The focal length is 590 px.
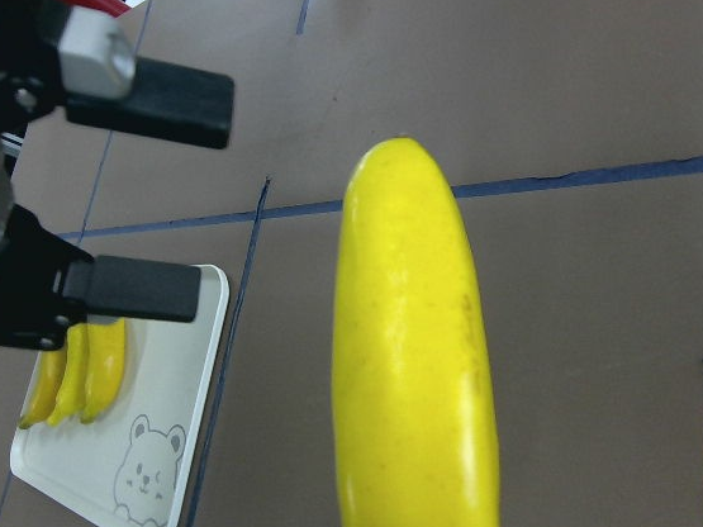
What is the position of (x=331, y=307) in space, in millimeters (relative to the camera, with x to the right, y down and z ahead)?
(-17, 36, 482)

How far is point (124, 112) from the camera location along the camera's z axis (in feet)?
0.694

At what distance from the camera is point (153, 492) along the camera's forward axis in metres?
0.565

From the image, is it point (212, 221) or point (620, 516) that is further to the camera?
point (212, 221)

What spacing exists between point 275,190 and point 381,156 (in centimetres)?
42.4

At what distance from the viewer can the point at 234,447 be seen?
20.12 inches

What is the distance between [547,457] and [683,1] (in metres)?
0.290

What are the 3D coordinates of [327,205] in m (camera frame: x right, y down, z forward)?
(-0.021, -0.051, 0.520)

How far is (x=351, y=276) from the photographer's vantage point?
14.2cm

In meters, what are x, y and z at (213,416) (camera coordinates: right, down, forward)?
(-0.126, 0.139, 0.541)

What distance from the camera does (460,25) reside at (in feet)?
1.550

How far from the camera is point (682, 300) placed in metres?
0.309

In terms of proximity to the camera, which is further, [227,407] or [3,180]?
[227,407]

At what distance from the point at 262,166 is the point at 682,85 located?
0.389 meters

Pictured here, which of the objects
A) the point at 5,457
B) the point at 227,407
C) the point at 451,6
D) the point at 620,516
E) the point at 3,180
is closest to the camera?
the point at 3,180

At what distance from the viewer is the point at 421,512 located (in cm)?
11.8

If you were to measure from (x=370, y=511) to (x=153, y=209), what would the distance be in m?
0.665

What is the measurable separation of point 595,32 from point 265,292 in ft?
1.125

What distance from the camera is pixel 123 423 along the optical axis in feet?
2.081

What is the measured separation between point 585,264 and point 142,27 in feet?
2.739

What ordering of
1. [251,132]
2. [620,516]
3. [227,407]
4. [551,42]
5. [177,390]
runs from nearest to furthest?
1. [620,516]
2. [551,42]
3. [227,407]
4. [177,390]
5. [251,132]

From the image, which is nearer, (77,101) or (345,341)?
(345,341)

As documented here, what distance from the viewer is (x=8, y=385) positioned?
2.842 ft
